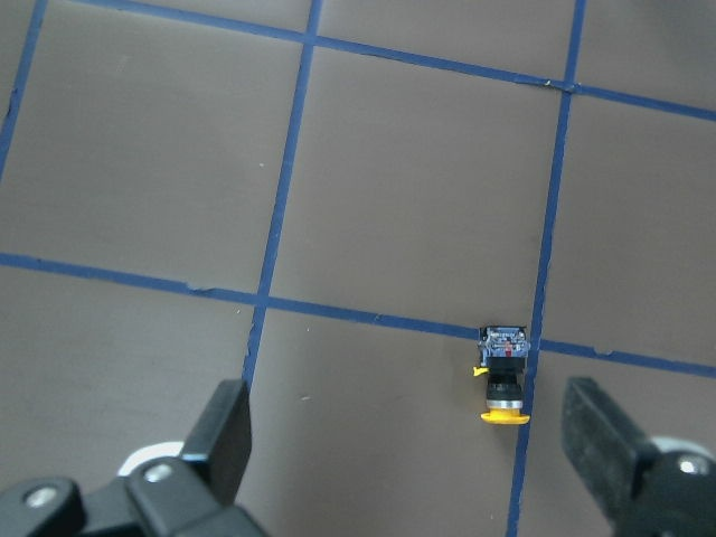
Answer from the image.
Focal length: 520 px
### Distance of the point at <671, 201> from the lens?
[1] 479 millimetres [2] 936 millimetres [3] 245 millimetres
1

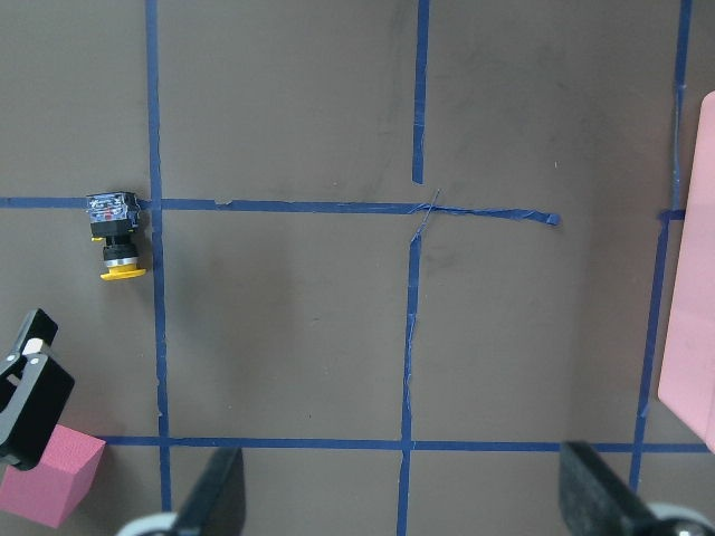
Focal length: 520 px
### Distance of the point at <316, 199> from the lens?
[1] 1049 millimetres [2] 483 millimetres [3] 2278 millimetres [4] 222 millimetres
2

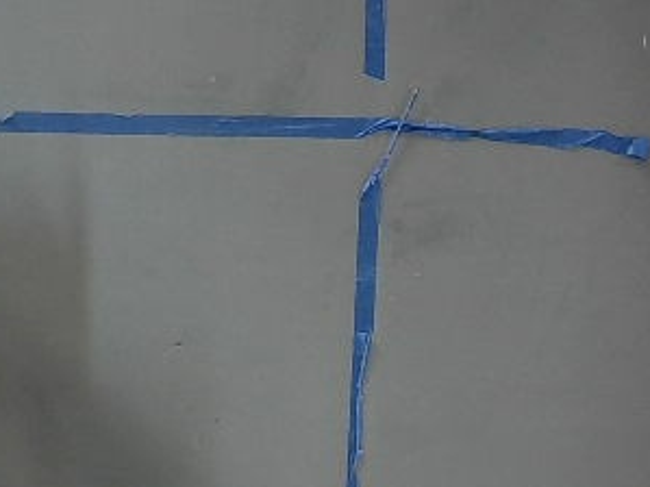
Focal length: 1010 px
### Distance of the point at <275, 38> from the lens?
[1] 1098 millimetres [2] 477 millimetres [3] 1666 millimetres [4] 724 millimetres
2

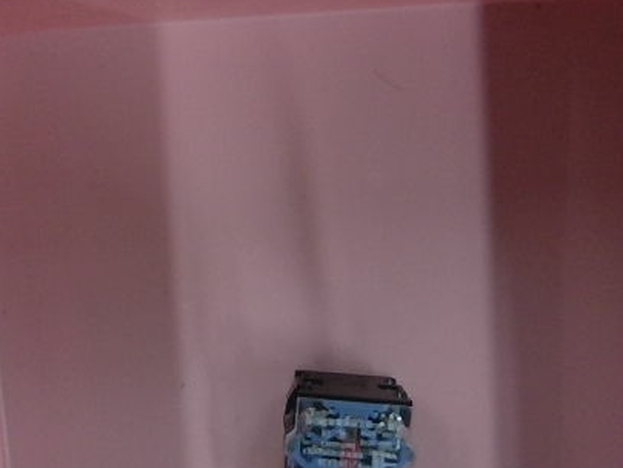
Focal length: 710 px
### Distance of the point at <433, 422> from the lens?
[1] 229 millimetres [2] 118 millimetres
1

